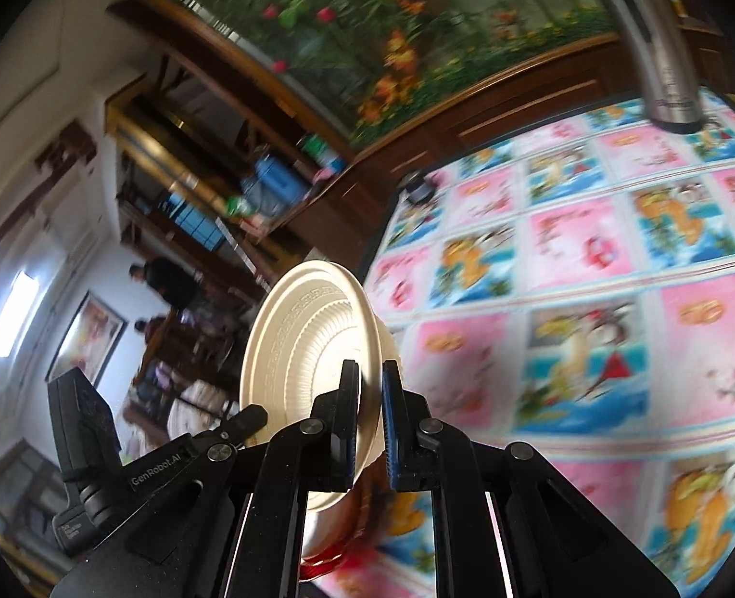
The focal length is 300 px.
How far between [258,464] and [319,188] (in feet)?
5.253

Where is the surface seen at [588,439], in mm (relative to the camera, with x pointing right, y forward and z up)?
(172, 164, -109)

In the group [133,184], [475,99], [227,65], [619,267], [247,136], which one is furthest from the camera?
[133,184]

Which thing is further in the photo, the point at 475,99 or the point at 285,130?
the point at 285,130

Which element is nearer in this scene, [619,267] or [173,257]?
[619,267]

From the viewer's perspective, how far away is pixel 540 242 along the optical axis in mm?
310

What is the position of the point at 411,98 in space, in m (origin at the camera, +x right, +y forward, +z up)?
(0.195, 1.074, 0.872)

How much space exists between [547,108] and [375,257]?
3.238 feet

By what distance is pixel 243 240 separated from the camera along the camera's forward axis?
2.218 m

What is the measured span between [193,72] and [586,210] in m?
1.866

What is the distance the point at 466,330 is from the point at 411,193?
339 millimetres

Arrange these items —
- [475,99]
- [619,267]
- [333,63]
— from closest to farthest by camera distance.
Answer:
[619,267] → [475,99] → [333,63]

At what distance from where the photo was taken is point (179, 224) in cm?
326.8

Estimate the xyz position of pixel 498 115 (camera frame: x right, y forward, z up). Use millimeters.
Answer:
(531, 949, 742)

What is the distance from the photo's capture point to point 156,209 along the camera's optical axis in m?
2.987

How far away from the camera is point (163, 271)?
2.801m

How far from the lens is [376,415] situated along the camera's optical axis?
4.38 inches

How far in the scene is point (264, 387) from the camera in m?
0.209

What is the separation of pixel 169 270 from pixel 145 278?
31.2 cm

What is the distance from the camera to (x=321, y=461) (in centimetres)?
7.2

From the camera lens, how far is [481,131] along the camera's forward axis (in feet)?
3.418

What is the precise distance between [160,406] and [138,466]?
15.286ft

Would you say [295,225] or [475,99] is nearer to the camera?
[475,99]
